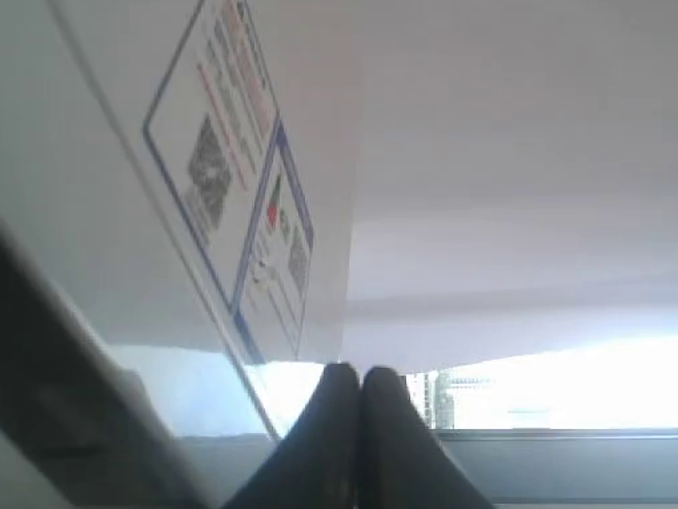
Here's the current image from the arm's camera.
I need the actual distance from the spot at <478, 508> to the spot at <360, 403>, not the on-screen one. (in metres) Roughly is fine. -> That's roughly 0.03 metres.
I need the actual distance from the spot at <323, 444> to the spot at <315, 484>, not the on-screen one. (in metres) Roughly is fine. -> That's roughly 0.01 metres.
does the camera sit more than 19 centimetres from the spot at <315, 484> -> No
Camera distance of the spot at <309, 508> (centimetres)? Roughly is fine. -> That's 7 centimetres.
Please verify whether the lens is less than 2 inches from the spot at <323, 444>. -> No
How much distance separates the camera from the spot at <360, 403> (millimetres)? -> Maybe 102 millimetres.
